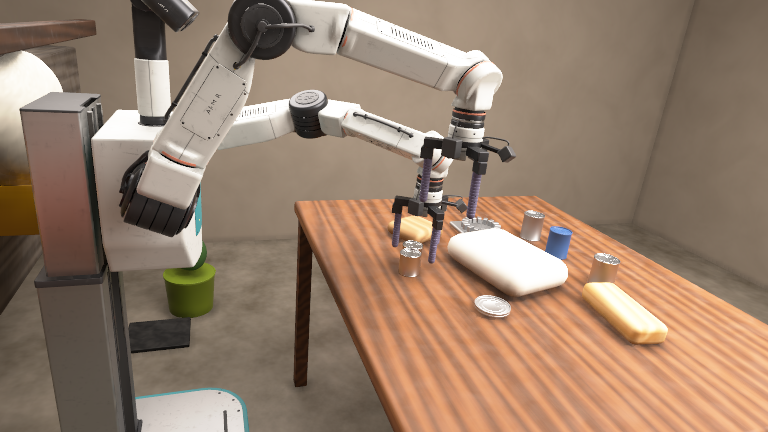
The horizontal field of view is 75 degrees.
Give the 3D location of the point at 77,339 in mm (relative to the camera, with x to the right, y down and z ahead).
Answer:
(-661, 266, 1072)

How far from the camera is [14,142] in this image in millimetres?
1142

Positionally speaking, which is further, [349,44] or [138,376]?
[138,376]

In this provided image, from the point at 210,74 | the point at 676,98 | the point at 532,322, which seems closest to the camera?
the point at 210,74

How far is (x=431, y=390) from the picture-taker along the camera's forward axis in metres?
0.918

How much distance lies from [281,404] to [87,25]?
1691mm

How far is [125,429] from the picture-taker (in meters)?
1.255

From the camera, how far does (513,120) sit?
3674 mm

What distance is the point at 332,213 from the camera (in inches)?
68.17

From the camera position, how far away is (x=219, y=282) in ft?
9.198

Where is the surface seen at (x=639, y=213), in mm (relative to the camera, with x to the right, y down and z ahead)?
(2237, -22, 4353)

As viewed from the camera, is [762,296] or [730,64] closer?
[762,296]

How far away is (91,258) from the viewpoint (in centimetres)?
103.5

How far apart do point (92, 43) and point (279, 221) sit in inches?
57.92

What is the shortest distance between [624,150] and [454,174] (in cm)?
154.8

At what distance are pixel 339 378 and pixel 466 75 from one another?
159.9 cm

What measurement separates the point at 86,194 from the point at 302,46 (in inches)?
21.44

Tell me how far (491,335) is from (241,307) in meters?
1.785

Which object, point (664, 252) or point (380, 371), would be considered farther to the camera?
point (664, 252)

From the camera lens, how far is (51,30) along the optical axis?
1.516 m

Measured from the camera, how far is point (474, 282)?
52.73 inches

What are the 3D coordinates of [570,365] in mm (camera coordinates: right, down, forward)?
(386, 309, 1029)

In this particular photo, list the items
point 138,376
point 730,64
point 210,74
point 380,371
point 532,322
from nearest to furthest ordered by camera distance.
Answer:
1. point 210,74
2. point 380,371
3. point 532,322
4. point 138,376
5. point 730,64
